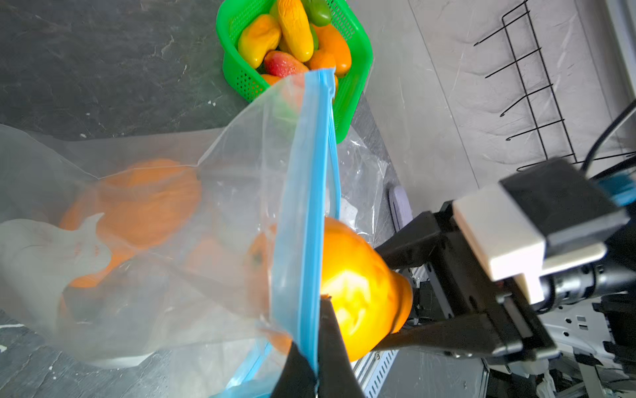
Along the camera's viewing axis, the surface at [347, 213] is 52.3 cm out.
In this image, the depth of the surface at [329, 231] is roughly 12.7 cm.
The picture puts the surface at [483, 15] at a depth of 51.1 cm.
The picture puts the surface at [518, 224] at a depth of 9.1 cm.
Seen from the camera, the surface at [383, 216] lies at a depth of 61.4 cm.
